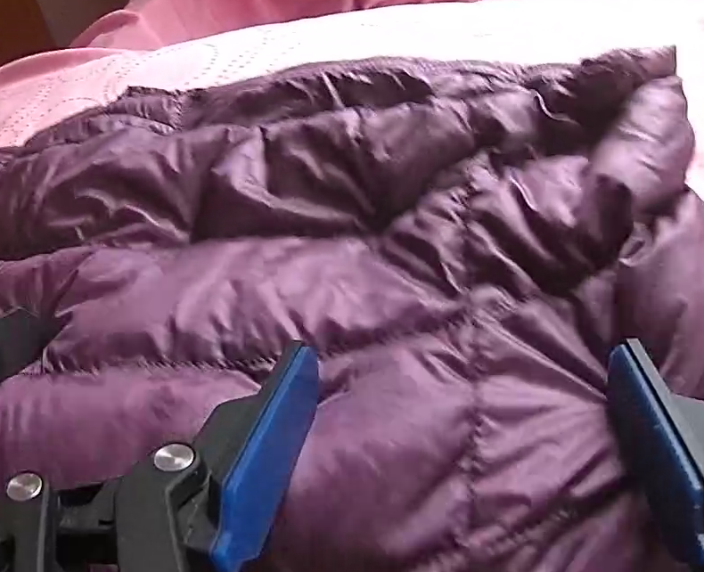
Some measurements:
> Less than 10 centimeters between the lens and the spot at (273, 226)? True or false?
false
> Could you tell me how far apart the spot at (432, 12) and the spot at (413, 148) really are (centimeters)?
28.0
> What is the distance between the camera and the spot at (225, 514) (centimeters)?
7.6
